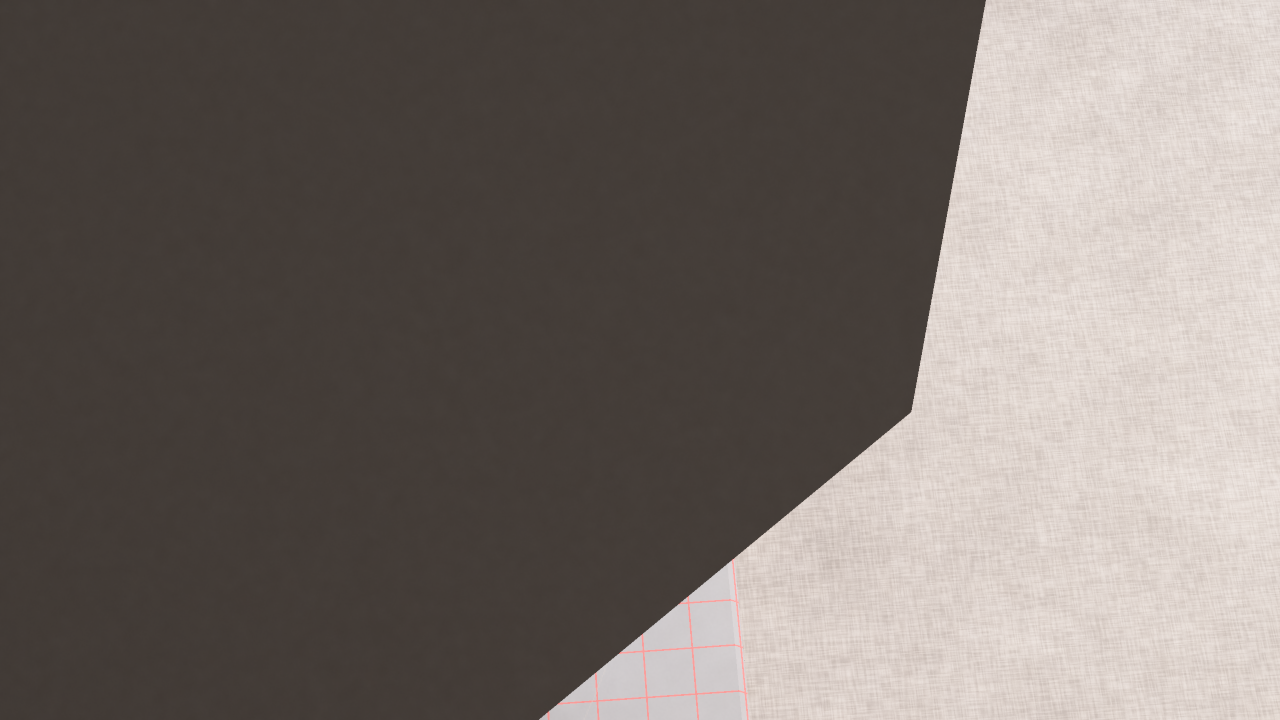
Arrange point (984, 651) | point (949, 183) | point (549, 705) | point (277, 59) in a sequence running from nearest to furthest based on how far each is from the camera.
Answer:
point (277, 59), point (949, 183), point (549, 705), point (984, 651)

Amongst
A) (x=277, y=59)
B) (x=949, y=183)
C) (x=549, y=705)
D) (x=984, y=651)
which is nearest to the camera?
(x=277, y=59)

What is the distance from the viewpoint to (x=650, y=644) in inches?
20.74

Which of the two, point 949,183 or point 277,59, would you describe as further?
point 949,183

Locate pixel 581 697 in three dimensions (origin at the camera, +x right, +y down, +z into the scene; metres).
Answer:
(-0.014, 0.080, 0.521)

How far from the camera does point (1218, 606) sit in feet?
4.260

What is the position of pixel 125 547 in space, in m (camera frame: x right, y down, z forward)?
(-0.060, 0.022, 0.255)

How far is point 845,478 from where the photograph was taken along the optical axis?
4.415 feet

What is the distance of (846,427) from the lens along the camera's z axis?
1.341 feet

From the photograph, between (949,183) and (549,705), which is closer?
(949,183)

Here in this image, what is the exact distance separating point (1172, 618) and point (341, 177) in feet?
3.707

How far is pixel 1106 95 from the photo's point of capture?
1484 millimetres

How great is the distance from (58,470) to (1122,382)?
1.197m

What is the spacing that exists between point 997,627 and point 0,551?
3.618 ft

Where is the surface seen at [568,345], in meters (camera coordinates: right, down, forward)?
(-0.010, -0.002, 0.301)

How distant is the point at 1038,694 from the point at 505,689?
94.2 centimetres

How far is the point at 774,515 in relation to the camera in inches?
16.32

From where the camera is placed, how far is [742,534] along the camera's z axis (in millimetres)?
409

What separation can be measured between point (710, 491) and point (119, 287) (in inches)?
6.94

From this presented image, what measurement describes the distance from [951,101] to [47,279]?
0.548ft

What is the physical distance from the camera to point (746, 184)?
30.6 cm

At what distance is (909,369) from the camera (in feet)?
1.349

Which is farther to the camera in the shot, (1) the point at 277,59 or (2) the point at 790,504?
(2) the point at 790,504
